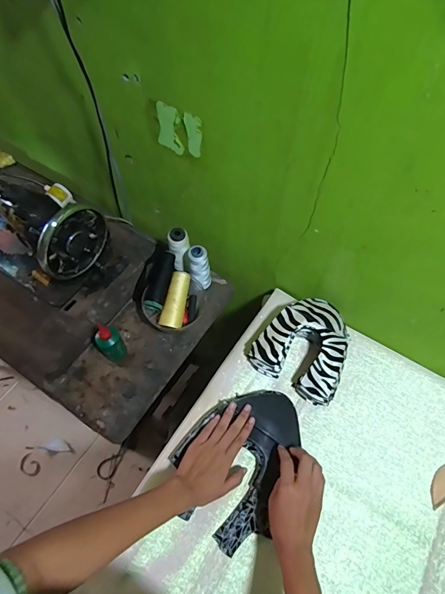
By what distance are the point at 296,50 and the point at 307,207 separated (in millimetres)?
218

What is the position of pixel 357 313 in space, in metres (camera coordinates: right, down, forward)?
(0.260, 0.032, 0.708)

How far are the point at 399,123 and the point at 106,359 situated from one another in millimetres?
603

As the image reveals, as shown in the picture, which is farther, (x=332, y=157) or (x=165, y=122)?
(x=165, y=122)

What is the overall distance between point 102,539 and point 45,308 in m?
0.46

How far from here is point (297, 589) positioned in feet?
1.40

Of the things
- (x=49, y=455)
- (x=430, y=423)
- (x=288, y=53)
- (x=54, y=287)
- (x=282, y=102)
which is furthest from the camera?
(x=49, y=455)

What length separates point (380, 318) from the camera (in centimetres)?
67.6

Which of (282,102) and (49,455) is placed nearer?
(282,102)

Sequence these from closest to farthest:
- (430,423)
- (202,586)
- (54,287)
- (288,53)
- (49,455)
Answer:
(288,53)
(202,586)
(430,423)
(54,287)
(49,455)

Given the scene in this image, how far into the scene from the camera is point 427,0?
0.31 meters

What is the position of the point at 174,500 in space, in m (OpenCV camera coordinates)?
(-0.064, 0.272, 0.495)

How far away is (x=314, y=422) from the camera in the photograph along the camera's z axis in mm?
655

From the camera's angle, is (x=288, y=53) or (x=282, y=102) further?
(x=282, y=102)

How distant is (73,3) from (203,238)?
45.0 cm

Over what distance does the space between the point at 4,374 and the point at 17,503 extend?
468 millimetres

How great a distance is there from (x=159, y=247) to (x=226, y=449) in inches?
18.26

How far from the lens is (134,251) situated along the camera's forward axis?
0.82 metres

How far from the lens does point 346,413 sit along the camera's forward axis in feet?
2.16

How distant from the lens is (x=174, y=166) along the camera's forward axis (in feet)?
2.25

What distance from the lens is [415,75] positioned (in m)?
0.36

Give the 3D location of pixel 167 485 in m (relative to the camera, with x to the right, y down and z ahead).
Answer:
(-0.074, 0.256, 0.502)

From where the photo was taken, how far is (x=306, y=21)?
37.9 cm
